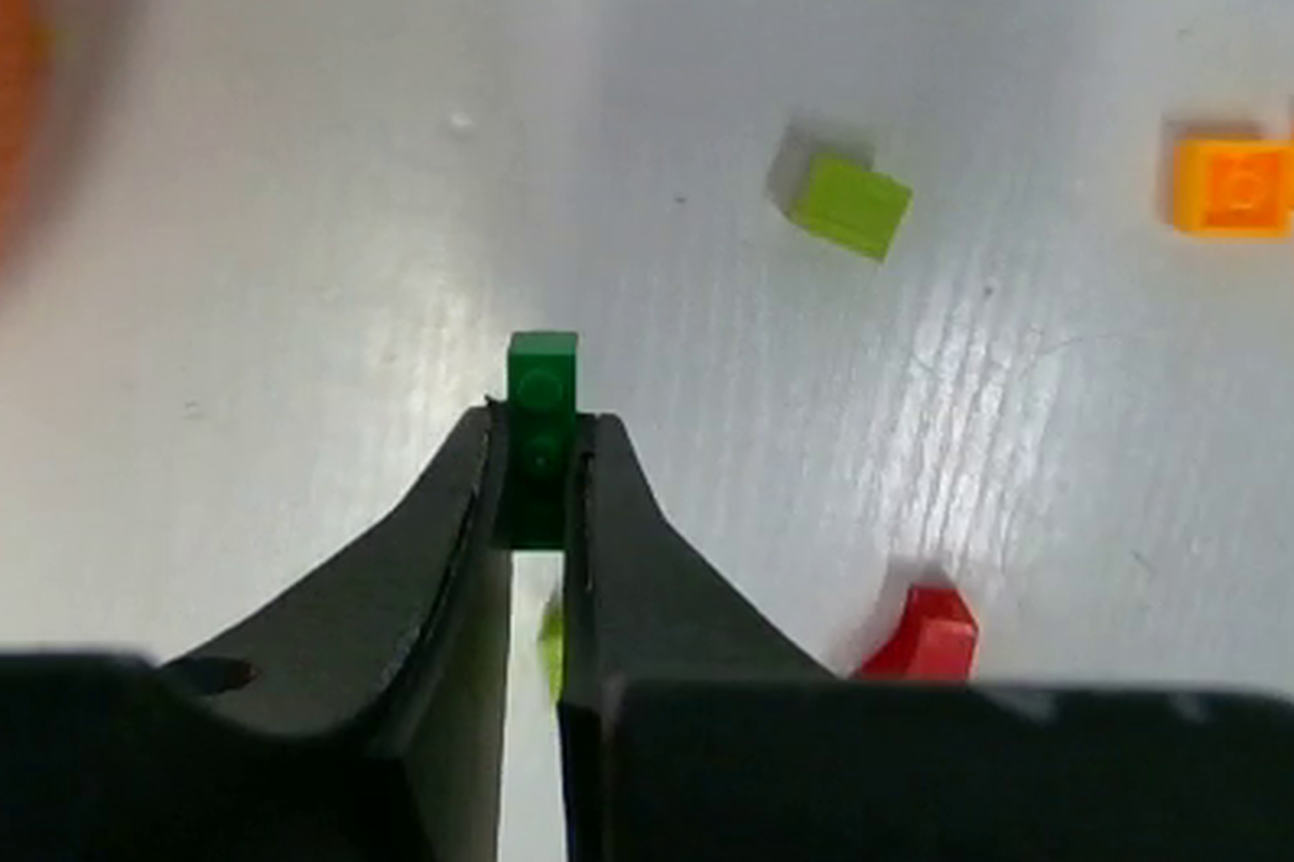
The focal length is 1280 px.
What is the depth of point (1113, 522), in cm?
22.9
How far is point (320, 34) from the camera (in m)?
0.22
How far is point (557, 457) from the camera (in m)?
0.13
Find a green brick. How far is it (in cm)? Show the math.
Position in the image: (850, 203)
Endpoints: (805, 185), (898, 225)
Span in pixels = √((898 − 805)² + (225 − 185)²) = 101 px
True span ≈ 1.6 cm
Distance = focal length × true span / span in pixels = 1280 × 1.6 / 101 = 20.3 cm
